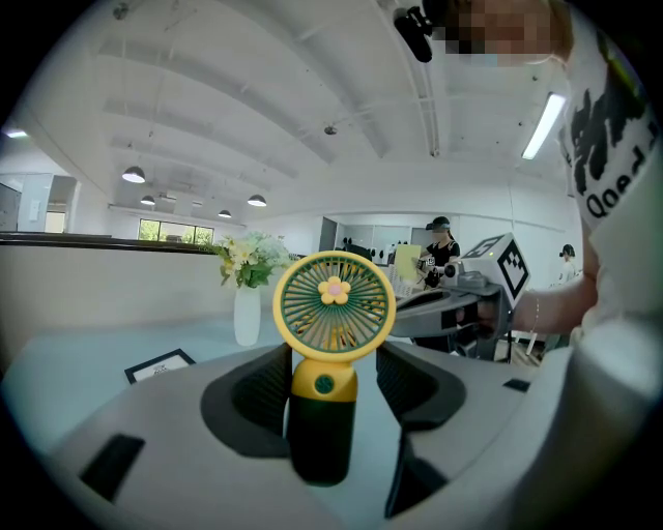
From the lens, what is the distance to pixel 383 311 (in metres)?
0.108

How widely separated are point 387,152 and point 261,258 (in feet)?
13.432

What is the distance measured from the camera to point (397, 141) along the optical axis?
8.537 ft

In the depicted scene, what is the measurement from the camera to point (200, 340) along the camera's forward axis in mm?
349

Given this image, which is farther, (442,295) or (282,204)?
(282,204)

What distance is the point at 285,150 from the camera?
130.32 inches

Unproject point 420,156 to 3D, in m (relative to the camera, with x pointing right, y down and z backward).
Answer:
(1.889, -2.371, -2.697)

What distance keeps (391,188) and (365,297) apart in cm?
368.1

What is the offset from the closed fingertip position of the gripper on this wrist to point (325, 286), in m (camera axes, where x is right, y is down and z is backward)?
(-0.013, -0.039, -0.001)

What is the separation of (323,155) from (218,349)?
4365 millimetres

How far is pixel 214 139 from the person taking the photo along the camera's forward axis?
2.481m

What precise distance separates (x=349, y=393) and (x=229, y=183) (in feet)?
19.924

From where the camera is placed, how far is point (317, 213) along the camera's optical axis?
420.4 centimetres

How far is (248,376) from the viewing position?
60 millimetres

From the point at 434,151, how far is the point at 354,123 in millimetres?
1628

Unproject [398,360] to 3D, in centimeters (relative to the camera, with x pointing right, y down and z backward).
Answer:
(4.0, 5.8, -8.3)

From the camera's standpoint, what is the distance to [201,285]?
18.58 inches

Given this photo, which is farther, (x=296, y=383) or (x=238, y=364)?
(x=296, y=383)

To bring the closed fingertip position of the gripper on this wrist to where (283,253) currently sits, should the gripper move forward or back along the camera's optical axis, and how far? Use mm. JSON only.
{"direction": "forward", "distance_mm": 285}

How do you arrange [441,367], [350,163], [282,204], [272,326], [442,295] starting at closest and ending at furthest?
[441,367] < [442,295] < [272,326] < [350,163] < [282,204]

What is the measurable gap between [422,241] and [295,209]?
13.093 feet

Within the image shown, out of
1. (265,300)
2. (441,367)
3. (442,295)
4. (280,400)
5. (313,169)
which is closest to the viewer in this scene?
(441,367)

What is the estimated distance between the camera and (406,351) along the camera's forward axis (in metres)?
0.087

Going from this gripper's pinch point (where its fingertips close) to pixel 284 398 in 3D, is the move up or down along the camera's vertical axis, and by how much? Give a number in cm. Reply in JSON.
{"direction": "down", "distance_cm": 3.9}

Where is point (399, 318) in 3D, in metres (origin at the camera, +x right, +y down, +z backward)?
(0.070, 0.054, -0.151)

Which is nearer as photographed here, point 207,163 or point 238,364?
point 238,364

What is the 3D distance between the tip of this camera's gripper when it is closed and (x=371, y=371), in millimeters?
355
